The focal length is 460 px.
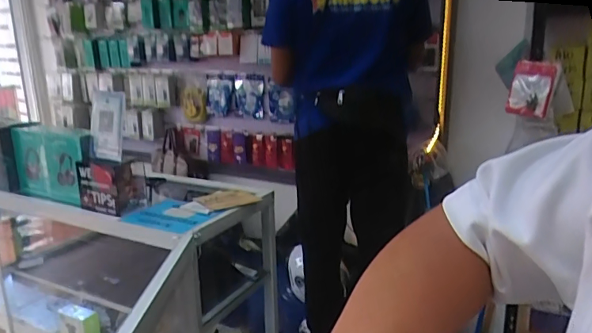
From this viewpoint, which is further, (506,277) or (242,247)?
(242,247)

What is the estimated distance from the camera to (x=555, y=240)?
323 millimetres

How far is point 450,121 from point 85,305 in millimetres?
1411

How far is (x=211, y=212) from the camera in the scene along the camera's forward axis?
1.20 metres

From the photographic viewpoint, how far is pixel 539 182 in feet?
1.12

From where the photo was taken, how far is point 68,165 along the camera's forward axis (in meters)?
1.32

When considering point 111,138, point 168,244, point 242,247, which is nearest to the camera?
point 168,244

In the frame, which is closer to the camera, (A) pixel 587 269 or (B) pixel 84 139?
(A) pixel 587 269

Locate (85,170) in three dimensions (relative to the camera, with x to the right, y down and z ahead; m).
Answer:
(-0.577, 0.010, 1.256)

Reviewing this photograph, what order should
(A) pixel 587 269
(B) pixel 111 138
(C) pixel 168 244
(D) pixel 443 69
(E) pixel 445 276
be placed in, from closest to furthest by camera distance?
(A) pixel 587 269
(E) pixel 445 276
(C) pixel 168 244
(B) pixel 111 138
(D) pixel 443 69

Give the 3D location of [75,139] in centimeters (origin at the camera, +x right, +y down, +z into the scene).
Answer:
(-66.4, -8.2, 138.3)

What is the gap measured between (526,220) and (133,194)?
44.23 inches

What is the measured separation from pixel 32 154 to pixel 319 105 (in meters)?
0.90

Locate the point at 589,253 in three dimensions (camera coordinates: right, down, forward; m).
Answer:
(0.183, 0.054, 0.286)

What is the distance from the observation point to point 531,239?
327 millimetres

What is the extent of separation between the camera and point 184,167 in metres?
2.78

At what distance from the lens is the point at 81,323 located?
1339 millimetres

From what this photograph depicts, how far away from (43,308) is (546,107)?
1.77 meters

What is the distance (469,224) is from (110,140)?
1257mm

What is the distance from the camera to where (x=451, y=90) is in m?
1.64

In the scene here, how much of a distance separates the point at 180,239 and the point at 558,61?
1172mm

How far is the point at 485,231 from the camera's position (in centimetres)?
36.5

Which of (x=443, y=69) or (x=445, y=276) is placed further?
(x=443, y=69)
